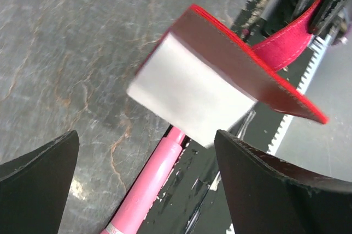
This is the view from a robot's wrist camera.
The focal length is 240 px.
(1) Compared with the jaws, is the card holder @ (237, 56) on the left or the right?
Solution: To grasp the card holder @ (237, 56), the jaws have to slide right.
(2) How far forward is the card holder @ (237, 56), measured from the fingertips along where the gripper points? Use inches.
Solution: The along-axis distance from the fingertips to the card holder @ (237, 56) works out to 1.0in.
